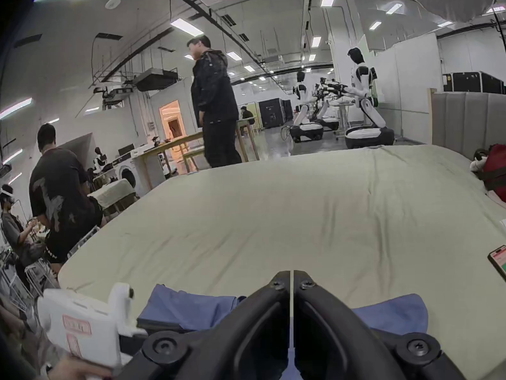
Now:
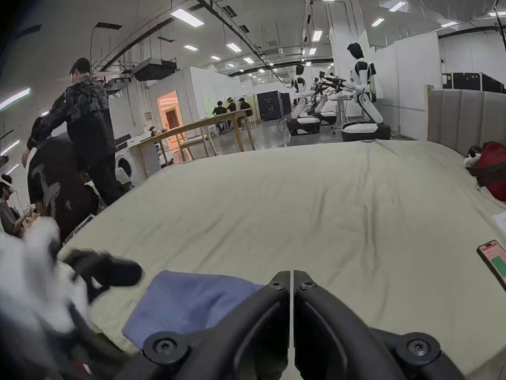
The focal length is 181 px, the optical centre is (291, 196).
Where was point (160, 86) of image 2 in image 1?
[162, 96]
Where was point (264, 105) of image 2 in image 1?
[265, 113]
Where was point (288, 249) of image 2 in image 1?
[302, 264]
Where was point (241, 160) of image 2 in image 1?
[246, 170]
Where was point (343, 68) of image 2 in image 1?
[343, 73]
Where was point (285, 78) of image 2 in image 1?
[286, 85]
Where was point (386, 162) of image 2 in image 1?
[393, 169]
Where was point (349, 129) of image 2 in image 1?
[352, 135]
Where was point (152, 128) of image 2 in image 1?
[155, 139]
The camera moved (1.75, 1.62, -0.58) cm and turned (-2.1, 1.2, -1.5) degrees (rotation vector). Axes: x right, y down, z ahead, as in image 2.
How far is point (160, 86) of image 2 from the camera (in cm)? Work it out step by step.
In image 1: (162, 96)
Lens distortion: too large to triangulate
Estimated depth ≈ 523.8 cm
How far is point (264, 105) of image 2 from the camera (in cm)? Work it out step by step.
In image 1: (265, 113)
Lens distortion: too large to triangulate
Estimated depth ≈ 703.8 cm
